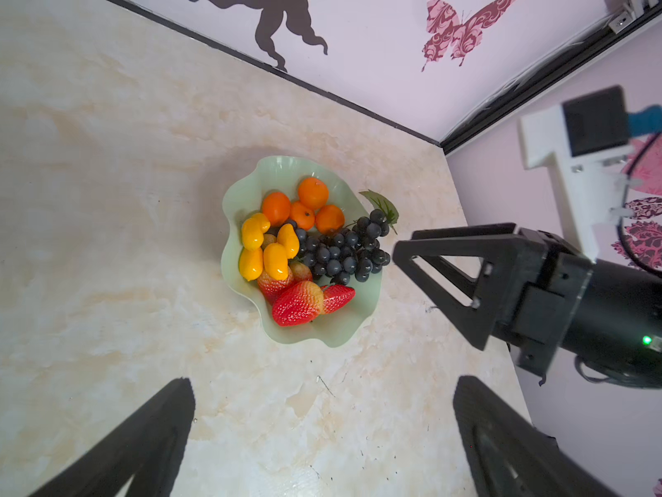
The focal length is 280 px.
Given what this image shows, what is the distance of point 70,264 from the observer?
0.803 feet

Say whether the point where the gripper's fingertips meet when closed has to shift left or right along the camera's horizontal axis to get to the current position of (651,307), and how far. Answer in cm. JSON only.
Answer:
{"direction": "right", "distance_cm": 17.3}

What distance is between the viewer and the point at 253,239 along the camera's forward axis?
0.953 ft

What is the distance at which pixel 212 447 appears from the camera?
10.67 inches

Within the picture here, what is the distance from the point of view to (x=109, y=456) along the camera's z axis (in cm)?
6.3

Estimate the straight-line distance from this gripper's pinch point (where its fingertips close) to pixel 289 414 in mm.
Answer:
265

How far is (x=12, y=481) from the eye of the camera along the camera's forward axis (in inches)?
7.69

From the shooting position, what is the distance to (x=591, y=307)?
161mm

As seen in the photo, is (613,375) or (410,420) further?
(410,420)

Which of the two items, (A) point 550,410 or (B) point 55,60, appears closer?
(B) point 55,60

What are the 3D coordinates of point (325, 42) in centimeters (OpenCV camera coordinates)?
(-1.1, -35.9, 50.1)

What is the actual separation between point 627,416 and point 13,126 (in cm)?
101.6

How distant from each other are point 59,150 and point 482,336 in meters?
0.40

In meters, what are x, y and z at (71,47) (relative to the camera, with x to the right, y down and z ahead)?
(-0.294, -0.212, 0.295)

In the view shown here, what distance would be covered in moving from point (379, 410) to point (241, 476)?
0.20m

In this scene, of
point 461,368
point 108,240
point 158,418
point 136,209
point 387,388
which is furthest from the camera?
point 461,368

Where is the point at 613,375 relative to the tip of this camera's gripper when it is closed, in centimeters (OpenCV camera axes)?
(16.9, 2.2, 7.5)

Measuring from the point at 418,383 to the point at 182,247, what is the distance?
1.305ft

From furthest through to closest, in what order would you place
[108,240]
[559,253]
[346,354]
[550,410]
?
[550,410], [346,354], [108,240], [559,253]

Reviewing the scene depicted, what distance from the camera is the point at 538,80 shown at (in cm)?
67.2

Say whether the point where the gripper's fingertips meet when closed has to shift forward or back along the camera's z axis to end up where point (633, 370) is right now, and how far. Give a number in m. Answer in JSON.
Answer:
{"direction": "forward", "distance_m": 0.063}

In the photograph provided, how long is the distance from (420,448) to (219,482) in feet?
0.96

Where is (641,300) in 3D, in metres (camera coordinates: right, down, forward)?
(0.166, 0.026, 0.155)

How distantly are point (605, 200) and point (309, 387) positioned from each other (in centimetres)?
31.8

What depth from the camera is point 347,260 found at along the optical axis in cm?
35.2

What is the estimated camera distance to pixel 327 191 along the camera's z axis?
0.38 m

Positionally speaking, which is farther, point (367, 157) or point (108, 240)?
point (367, 157)
